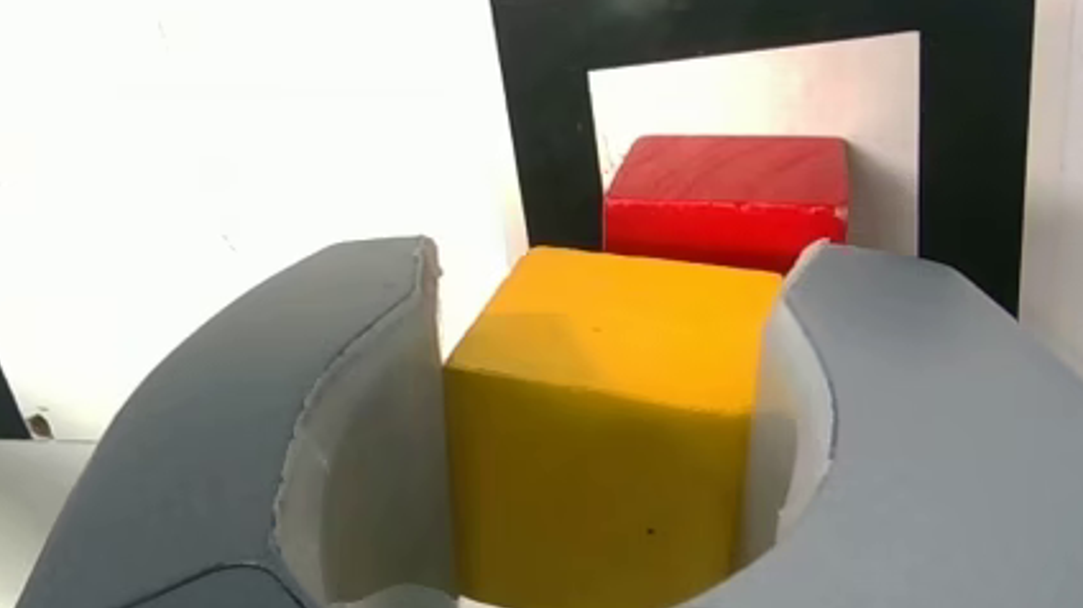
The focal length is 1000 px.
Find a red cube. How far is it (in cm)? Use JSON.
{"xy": [742, 203], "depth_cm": 16.5}
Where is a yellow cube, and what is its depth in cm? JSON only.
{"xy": [601, 542], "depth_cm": 12.7}
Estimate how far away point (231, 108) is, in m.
0.23
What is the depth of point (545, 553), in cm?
13.0
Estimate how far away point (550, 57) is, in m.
0.20
